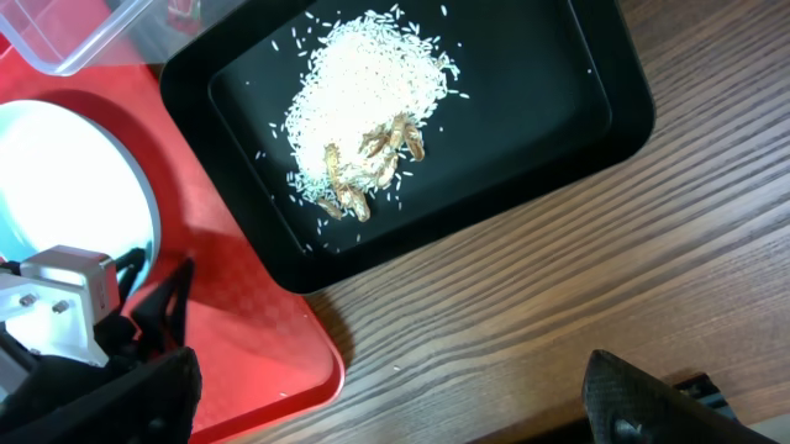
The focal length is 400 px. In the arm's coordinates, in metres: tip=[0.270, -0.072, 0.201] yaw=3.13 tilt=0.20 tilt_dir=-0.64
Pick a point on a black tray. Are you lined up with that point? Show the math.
Black tray: at (556, 117)
Spot straight below the gripper: (438, 181)
Offset right in the picture: about 0.075 m
Offset up in the picture: about 0.046 m
Picture right, in the arm's axes = (cos(yaw), sin(yaw)) = (cos(3.13), sin(3.13)) = (-1.000, 0.012)
Picture up, in the arm's axes = (-sin(yaw), cos(yaw)) = (-0.012, -1.000)
Move = offset right * picture right + offset up * picture up = 0.075 * (-1.000, 0.012) + 0.046 * (-0.012, -1.000) = (-0.076, -0.045) m
Goal = tip + move = (0.270, -0.072) + (-0.076, -0.045) = (0.194, -0.117) m
Length of the move = sqrt((-0.076)^2 + (-0.045)^2) = 0.088 m
Lined up (within 0.02 m)? 0.088 >= 0.02, so no
